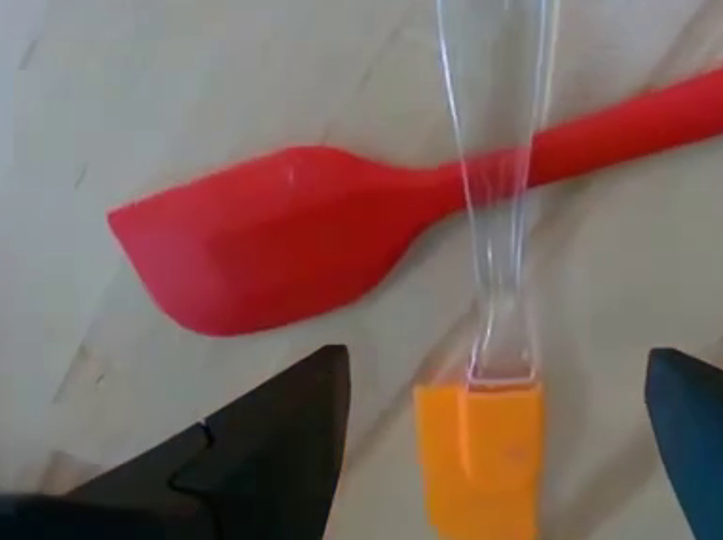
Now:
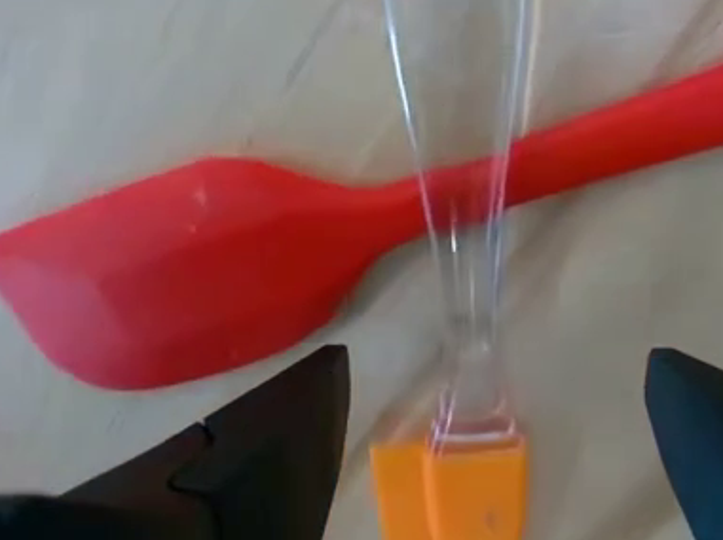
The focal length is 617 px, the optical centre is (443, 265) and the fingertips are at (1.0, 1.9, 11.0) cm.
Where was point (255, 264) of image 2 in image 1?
[328, 231]
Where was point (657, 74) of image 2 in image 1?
[648, 83]
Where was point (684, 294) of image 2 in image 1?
[674, 262]
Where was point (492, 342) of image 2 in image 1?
[516, 299]
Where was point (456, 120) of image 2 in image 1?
[490, 120]
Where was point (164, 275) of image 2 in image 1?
[257, 240]
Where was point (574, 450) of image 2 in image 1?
[584, 395]
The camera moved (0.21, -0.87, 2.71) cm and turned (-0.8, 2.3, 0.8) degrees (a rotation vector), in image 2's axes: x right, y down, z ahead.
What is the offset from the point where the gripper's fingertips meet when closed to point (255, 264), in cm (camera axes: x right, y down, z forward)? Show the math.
In image 1: (328, 231)
Lens distortion: small
Without the rotation = (328, 231) rotated by (0.8, -2.3, -0.8) degrees = (302, 224)
Parallax in x = 302 - 255 = 47 px
Pixels from centre = 302 - 443 = -141 px
Depth = (focal length * move right - pixels from centre * move ahead) / parallax = (617 * 0.21 - (-141) * 2.71) / 47 = (129.57 - (-382.11)) / 47 = 511.68 / 47 = 10.9 cm
Right of the camera = (x - centre x) * depth / focal length = (255 - 443) * 10.9 / 617 = -3.3 cm
Down from the camera = (y - centre y) * depth / focal length = (264 - 265) * 10.9 / 617 = 0.0 cm
From the fingertips = (right, down, depth) - fingertips = (-3.3, 0.0, 10.9) - (1.0, 1.9, 11.0) = (-4.3, -1.9, -0.1) cm
Would closing now pinch that exact spot? no
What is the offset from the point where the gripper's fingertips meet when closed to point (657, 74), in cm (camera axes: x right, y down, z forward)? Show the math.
In image 1: (648, 83)
Lens distortion: small
Without the rotation = (648, 83) rotated by (0.8, -2.3, -0.8) degrees = (619, 73)
Parallax in x = 619 - 657 = -38 px
Pixels from centre = 619 - 443 = 176 px
Depth = (focal length * move right - pixels from centre * move ahead) / parallax = (617 * 0.21 - 176 * 2.71) / (-38) = (129.57 - 476.96) / (-38) = -347.39 / (-38) = 9.1 cm
Right of the camera = (x - centre x) * depth / focal length = (657 - 443) * 9.1 / 617 = 3.2 cm
Down from the camera = (y - centre y) * depth / focal length = (74 - 265) * 9.1 / 617 = -2.8 cm
From the fingertips = (right, down, depth) - fingertips = (3.2, -2.8, 9.1) - (1.0, 1.9, 11.0) = (2.2, -4.7, -1.9) cm
Would closing now pinch that exact spot? no
